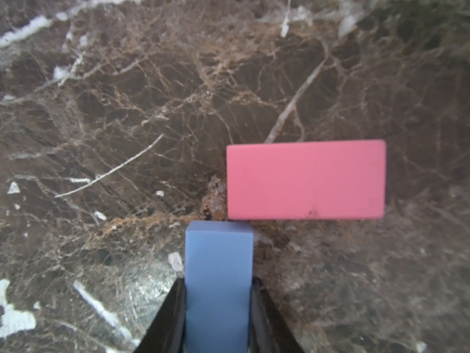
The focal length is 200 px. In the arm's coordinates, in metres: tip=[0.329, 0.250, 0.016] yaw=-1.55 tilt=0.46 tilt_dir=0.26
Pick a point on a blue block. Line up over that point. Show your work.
Blue block: pixel (218, 253)
Where the gripper would land: (217, 289)
Gap right in the picture ≈ 0.002 m
Gap up in the picture ≈ 0.021 m
Picture right, in the arm's axes = (cos(yaw), sin(yaw)) = (cos(-1.55), sin(-1.55)) = (0.021, -1.000)
Picture up, in the arm's axes = (-sin(yaw), cos(yaw)) = (1.000, 0.021)
Move = gap right × picture right + gap up × picture up = 0.002 × (0.021, -1.000) + 0.021 × (1.000, 0.021) = (0.021, -0.002) m
New position = tip + move = (0.329, 0.250) + (0.021, -0.002) = (0.350, 0.248) m
Length of the move = √(0.021² + (-0.002)²) = 0.021 m
Lined up already (within 0.02 m)? 0.021 ≥ 0.02, so no
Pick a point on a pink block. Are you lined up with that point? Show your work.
Pink block: pixel (306, 180)
Where the gripper would land: (217, 289)
Gap right in the picture ≈ 0.036 m
Gap up in the picture ≈ 0.049 m
Picture right, in the arm's axes = (cos(yaw), sin(yaw)) = (cos(-1.55), sin(-1.55)) = (0.021, -1.000)
Picture up, in the arm's axes = (-sin(yaw), cos(yaw)) = (1.000, 0.021)
Move = gap right × picture right + gap up × picture up = 0.036 × (0.021, -1.000) + 0.049 × (1.000, 0.021) = (0.050, -0.035) m
New position = tip + move = (0.329, 0.250) + (0.050, -0.035) = (0.379, 0.215) m
Length of the move = √(0.050² + (-0.035)²) = 0.061 m
Lined up (within 0.02 m)? 0.061 ≥ 0.02, so no
